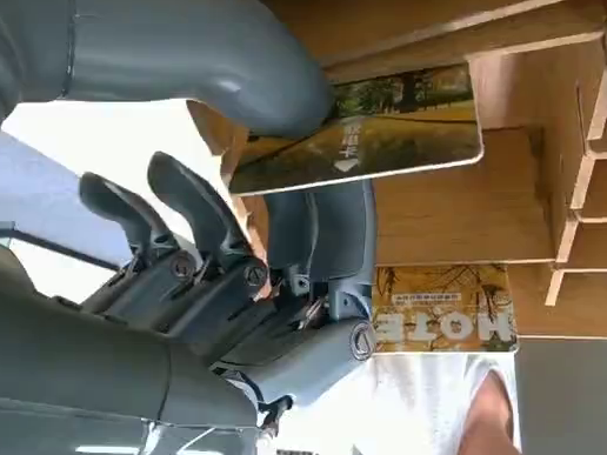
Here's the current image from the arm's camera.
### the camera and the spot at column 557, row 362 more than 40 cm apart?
no

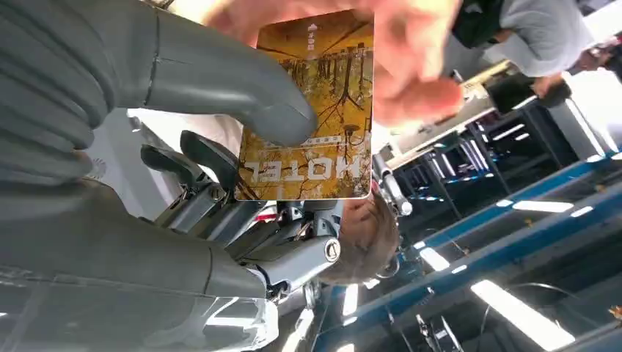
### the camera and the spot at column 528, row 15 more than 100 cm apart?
yes

